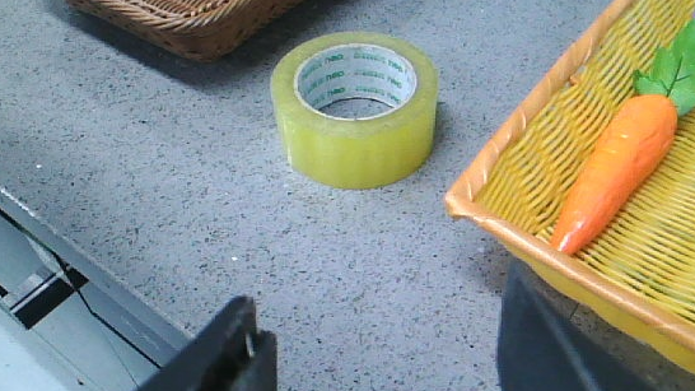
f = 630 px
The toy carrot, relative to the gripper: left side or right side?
right
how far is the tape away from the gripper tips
27.5 cm
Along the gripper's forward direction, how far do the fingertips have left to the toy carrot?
26.3 cm
